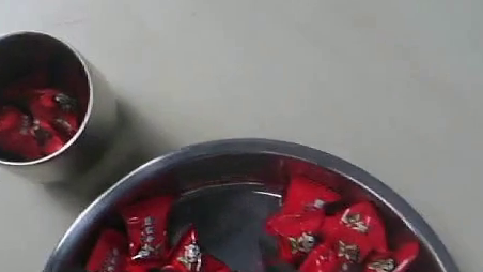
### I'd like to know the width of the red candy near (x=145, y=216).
22 mm

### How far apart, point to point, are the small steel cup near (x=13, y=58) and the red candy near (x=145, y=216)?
109 mm

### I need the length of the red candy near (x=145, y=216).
33 mm

